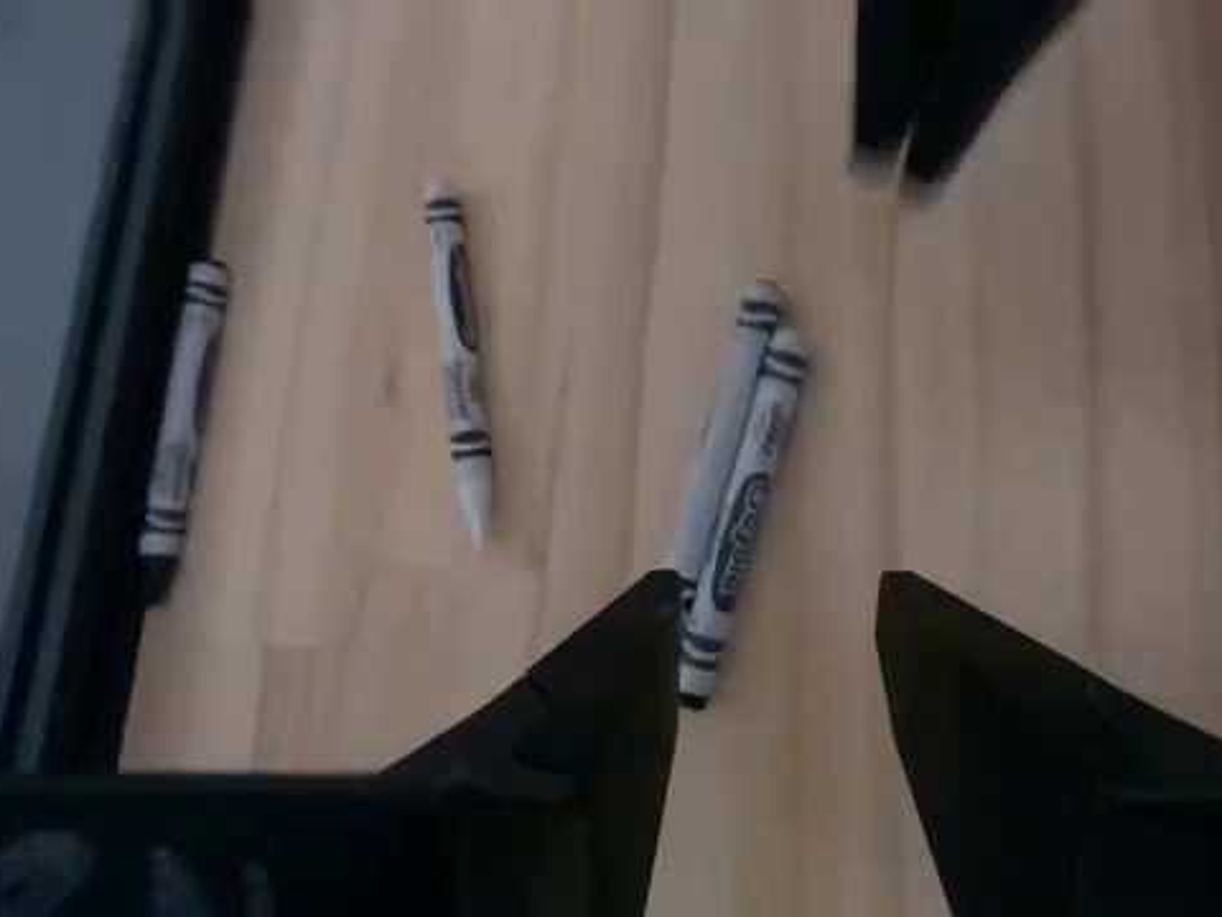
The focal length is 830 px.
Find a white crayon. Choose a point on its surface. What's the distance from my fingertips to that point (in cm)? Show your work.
Where the fingertips would meet: at (797, 611), depth ≈ 11.0 cm
White crayon: at (706, 627), depth ≈ 16.5 cm
Ahead = object depth − fingertip depth = 16.5 − 11.0 = 5.5 cm
Right of the fingertips ≈ -1.3 cm
Down from the fingertips ≈ 1.3 cm
Distance = √(ahead² + right² + down²) = √(5.5² + (-1.3)² + 1.3²) = 5.8 cm
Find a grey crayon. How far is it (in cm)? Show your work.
Position in the image: (210, 276)
Opposite edges: (150, 604), (212, 261)
Size in pixels = √((212 − 150)² + (604 − 261)²) = 349 px
Real size ≈ 8.9 cm
Distance from the camera = focal length × real size ÷ size in pixels = 830 × 8.9 ÷ 349 = 21.2 cm
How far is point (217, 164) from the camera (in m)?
0.23
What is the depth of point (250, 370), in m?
0.21
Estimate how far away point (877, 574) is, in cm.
16.4
